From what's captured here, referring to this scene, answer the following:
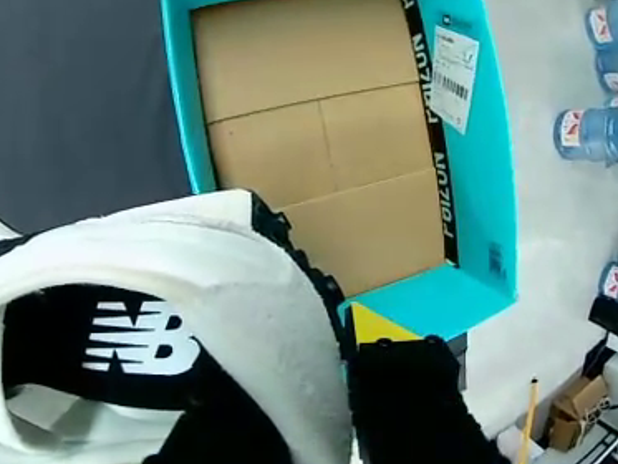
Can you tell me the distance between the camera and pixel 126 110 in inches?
13.53

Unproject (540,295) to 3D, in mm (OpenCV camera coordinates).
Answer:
(1287, 412, 1633)

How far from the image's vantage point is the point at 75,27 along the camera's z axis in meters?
0.300

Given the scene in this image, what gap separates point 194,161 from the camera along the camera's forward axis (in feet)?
0.806

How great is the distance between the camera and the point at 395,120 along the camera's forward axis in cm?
41.1

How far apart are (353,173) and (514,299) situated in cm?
24.3

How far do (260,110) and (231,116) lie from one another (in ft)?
0.114

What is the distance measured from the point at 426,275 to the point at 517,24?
5.048ft

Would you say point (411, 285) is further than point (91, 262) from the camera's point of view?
Yes

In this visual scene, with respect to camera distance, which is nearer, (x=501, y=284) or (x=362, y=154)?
(x=501, y=284)

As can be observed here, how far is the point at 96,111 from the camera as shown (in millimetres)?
335

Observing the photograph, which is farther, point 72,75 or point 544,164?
point 544,164

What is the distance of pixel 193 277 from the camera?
0.077 metres

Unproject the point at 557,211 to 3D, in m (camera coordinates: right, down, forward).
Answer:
(1.327, -0.061, 1.526)

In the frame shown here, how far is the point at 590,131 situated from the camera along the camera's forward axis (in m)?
1.188

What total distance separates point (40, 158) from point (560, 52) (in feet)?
6.996

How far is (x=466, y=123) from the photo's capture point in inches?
13.23

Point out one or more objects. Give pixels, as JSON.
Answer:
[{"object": "white shoe", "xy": [106, 335]}]
